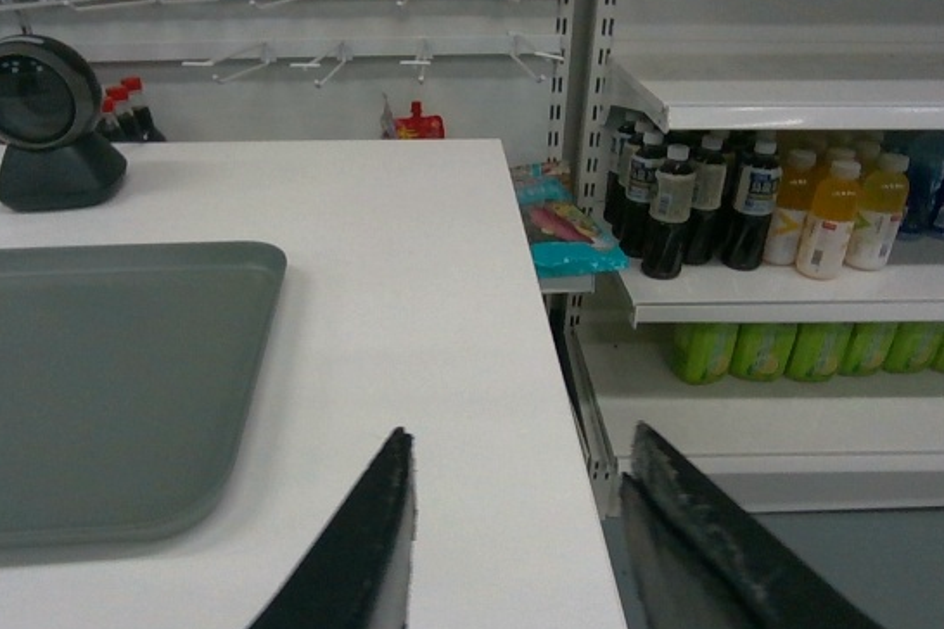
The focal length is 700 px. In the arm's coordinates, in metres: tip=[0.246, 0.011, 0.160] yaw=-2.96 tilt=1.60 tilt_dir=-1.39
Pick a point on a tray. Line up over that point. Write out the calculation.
Tray: at (57, 382)
Spot straight below the gripper: below the image
Gap right in the image ≈ -0.231 m
Gap up in the image ≈ 0.226 m
Image right, in the arm's axes = (cos(yaw), sin(yaw)) = (cos(-2.96), sin(-2.96)) = (-0.984, -0.181)
Image up, in the arm's axes = (-sin(yaw), cos(yaw)) = (0.181, -0.984)
Move = gap right × image right + gap up × image up = -0.231 × (-0.984, -0.181) + 0.226 × (0.181, -0.984) = (0.268, -0.181) m
Goal = tip + move = (0.246, 0.011) + (0.268, -0.181) = (0.514, -0.170) m
Distance to move = √(0.268² + (-0.181)²) = 0.323 m
Lined up already (within 0.02 m)? 0.323 ≥ 0.02, so no
